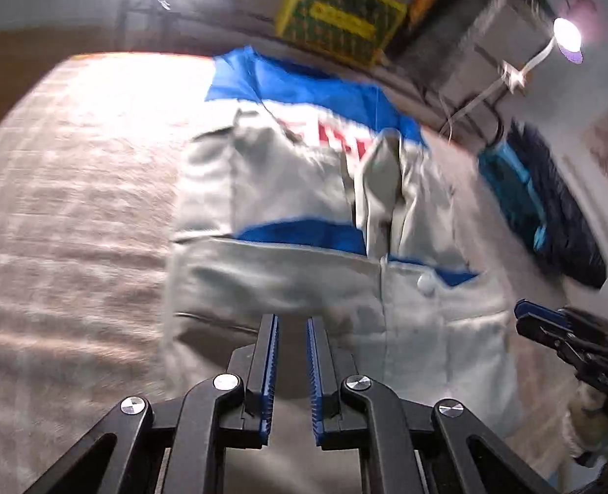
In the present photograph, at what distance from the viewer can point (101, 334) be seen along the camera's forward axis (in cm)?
16.2

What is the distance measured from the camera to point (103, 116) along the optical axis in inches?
10.24

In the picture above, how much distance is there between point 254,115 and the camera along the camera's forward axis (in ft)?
0.877

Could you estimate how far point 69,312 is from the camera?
159 mm

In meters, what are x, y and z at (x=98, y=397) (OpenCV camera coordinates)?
(-0.128, 0.094, 0.140)

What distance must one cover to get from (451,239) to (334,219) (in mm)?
129

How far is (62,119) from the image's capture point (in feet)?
0.780

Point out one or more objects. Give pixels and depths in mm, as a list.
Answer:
- jacket (291, 193): 246 mm
- plaid blanket (45, 232): 178 mm

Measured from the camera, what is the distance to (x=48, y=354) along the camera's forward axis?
13.7 cm

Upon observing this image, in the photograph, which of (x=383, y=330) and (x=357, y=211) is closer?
(x=383, y=330)

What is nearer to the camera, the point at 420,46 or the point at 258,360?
the point at 258,360

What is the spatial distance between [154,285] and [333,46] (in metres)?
0.913

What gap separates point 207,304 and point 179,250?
4.8cm

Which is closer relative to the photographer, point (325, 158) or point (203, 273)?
point (203, 273)

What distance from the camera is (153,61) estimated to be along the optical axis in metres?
0.348

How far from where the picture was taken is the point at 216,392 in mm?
78

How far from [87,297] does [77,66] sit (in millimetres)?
375

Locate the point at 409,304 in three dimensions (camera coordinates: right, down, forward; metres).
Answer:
(0.075, 0.041, 0.205)
